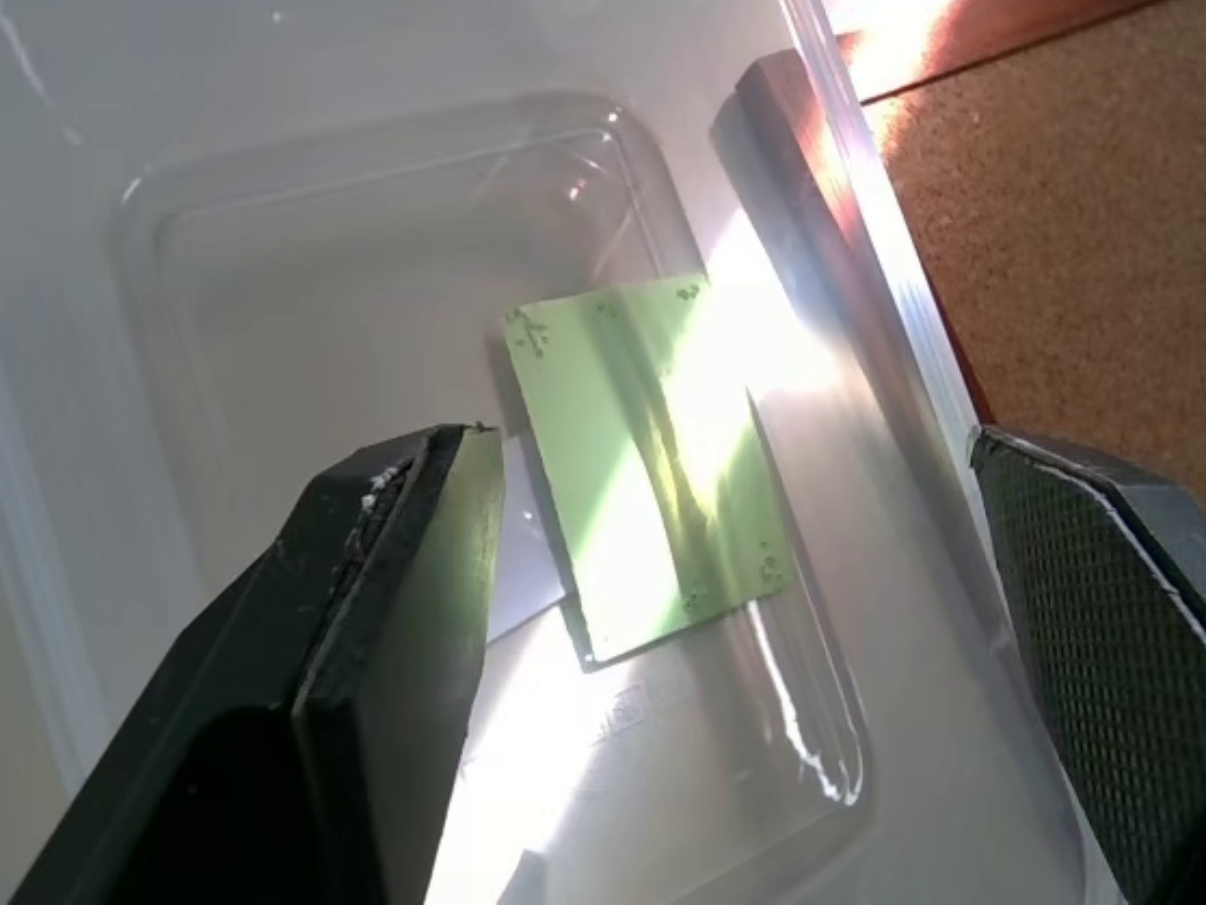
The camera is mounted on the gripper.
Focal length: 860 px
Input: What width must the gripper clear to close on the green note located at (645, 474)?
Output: 50 millimetres.
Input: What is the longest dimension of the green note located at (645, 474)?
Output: 76 millimetres.
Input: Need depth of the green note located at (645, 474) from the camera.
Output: 186 millimetres.
